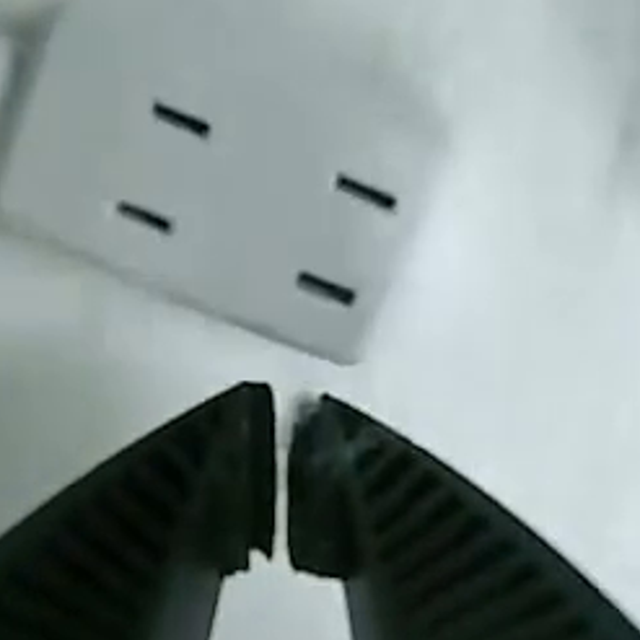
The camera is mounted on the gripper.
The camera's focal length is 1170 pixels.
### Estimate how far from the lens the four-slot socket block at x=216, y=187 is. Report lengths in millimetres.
159 mm

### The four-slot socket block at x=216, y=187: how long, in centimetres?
5.6 cm

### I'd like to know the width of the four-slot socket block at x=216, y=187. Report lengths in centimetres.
4.0 cm

